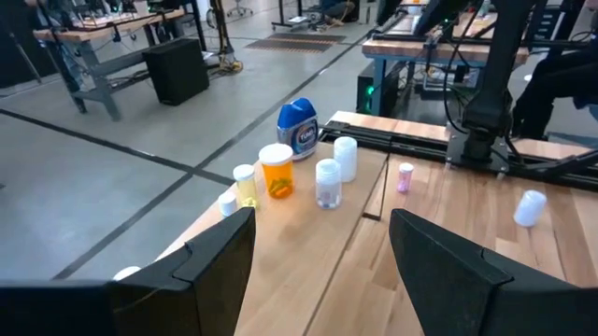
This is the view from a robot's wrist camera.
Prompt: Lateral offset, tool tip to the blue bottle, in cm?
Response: Left: 1.7 cm.

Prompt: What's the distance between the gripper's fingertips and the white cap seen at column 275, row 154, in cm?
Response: About 30.0 cm.

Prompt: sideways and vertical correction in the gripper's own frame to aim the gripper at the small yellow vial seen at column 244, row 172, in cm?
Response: Left: 8.3 cm, down: 7.8 cm.

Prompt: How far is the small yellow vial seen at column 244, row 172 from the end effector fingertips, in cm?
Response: About 28.8 cm.

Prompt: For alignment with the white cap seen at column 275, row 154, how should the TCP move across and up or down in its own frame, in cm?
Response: Left: 4.6 cm, down: 6.2 cm.

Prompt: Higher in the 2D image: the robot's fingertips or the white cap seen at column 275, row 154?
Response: The white cap seen at column 275, row 154.

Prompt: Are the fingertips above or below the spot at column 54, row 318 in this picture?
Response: Above.

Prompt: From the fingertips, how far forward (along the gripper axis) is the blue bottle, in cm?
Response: About 36.6 cm.

